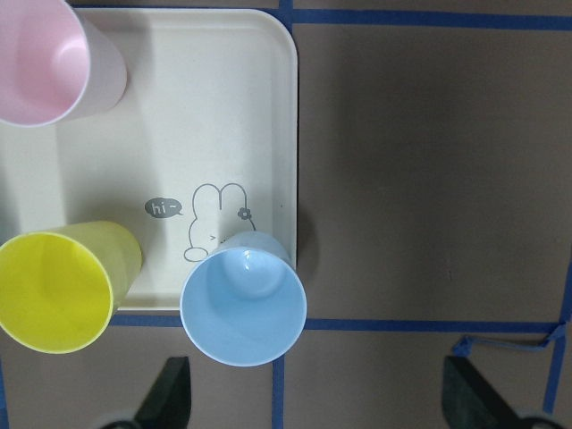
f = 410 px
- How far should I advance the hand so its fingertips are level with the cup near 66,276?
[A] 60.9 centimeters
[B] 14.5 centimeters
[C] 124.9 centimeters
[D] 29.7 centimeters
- [B]
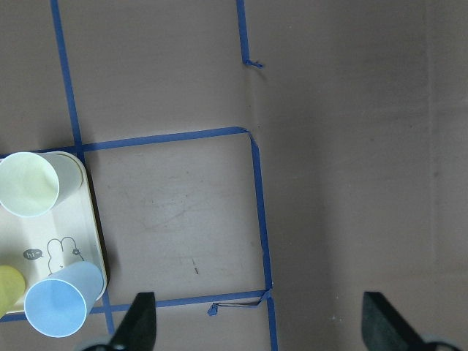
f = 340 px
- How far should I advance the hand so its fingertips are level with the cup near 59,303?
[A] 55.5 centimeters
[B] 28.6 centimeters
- [B]
